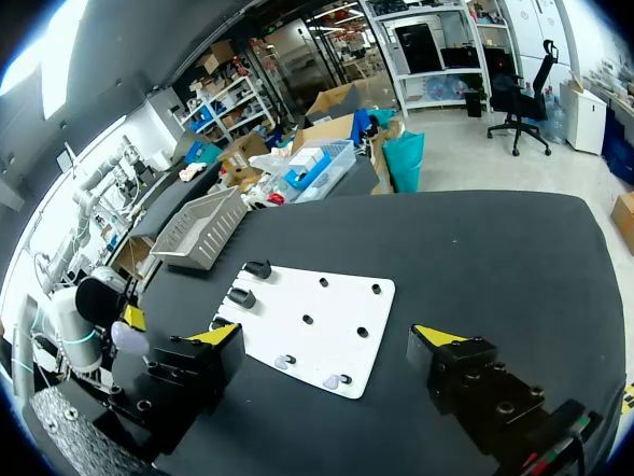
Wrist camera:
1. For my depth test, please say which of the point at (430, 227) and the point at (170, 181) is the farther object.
point at (170, 181)
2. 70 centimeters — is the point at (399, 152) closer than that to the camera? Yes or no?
No.
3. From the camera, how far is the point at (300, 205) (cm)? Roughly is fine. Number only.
52
